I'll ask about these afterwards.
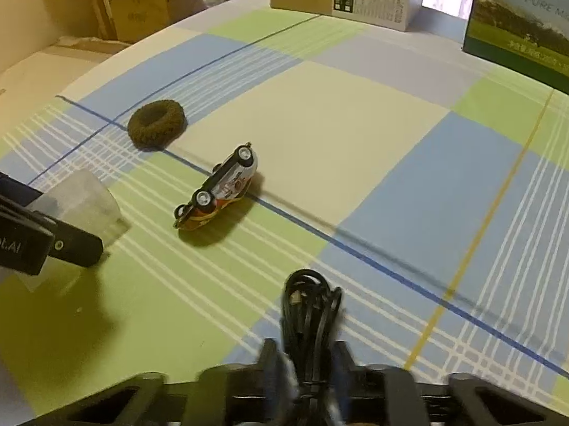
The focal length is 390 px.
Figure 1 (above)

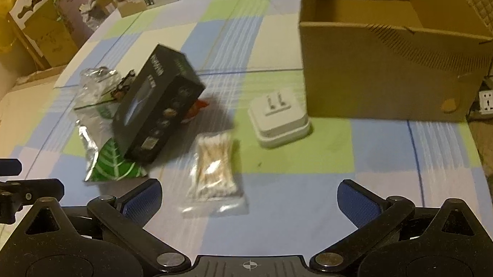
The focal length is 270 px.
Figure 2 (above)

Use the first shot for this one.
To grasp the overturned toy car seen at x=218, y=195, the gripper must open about 0.7 inches.
